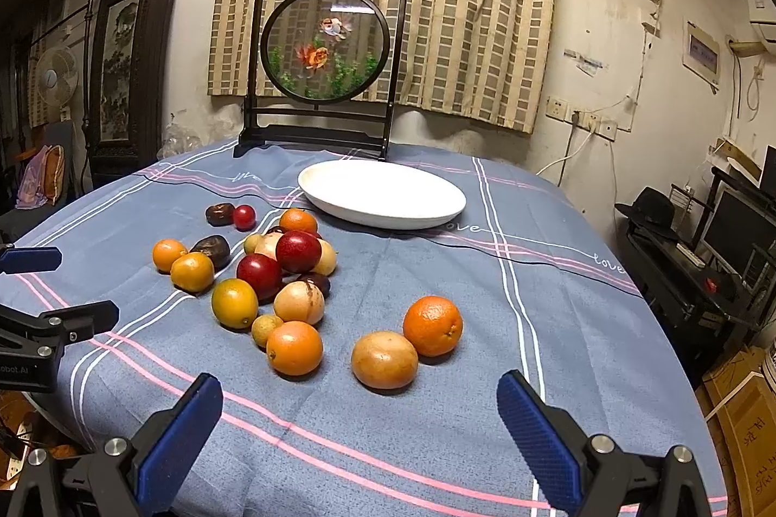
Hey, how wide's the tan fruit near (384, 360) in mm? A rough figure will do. Around 46 mm across.
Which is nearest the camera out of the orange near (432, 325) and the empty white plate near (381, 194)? It's the orange.
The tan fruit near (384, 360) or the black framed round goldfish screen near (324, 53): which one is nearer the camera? The tan fruit, by the look of it.
